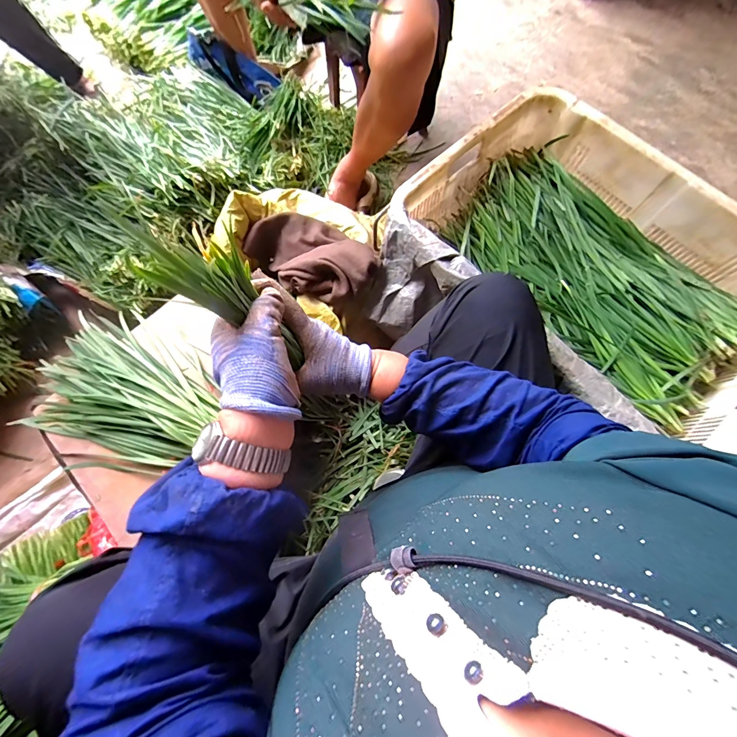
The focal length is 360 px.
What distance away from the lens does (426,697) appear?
194 millimetres

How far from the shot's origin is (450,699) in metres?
0.192

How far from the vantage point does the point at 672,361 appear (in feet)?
2.189

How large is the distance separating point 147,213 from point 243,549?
959 millimetres

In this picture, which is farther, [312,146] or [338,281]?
[312,146]

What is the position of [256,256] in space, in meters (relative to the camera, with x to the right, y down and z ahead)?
(-0.241, -0.241, 0.765)

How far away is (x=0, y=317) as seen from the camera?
2.873 ft

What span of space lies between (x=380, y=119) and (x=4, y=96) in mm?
1190

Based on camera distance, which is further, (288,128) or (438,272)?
(288,128)

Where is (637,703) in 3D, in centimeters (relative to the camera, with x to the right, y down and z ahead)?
(10.8, 13.5, 14.3)

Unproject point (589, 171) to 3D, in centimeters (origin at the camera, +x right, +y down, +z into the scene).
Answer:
(48.7, -43.5, 78.5)

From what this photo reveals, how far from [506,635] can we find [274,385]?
218mm

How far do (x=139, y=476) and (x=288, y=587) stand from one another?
35.4 cm

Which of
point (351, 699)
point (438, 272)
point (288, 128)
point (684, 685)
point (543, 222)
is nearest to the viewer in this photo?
point (684, 685)

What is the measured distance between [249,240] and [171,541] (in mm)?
642

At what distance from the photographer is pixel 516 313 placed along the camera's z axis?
46.1cm

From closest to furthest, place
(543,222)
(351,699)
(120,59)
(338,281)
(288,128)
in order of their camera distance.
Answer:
(351,699)
(338,281)
(543,222)
(288,128)
(120,59)

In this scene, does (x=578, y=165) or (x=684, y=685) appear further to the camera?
(x=578, y=165)

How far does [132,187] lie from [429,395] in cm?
98.3

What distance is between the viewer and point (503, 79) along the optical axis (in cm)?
126.5

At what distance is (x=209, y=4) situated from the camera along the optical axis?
0.932 metres

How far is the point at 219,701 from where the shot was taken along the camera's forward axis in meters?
0.228

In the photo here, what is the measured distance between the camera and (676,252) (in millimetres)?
764
